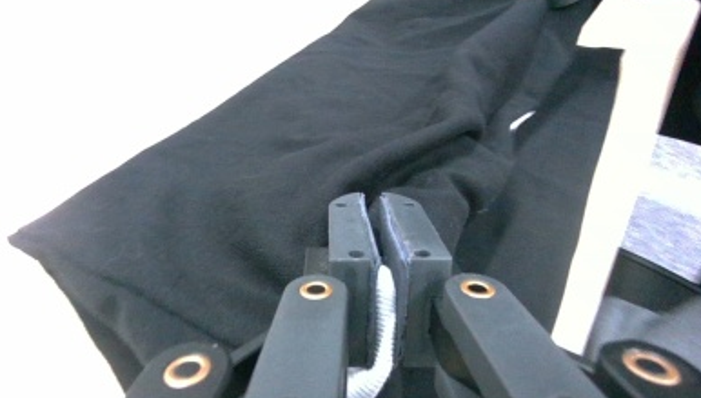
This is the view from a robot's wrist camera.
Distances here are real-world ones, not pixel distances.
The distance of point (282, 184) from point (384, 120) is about 8 cm.
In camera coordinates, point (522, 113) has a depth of 24 cm.
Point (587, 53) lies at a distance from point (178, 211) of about 31 cm.
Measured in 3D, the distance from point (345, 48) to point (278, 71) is 5 cm.
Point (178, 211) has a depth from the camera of 19 cm.
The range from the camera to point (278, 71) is 26 cm.
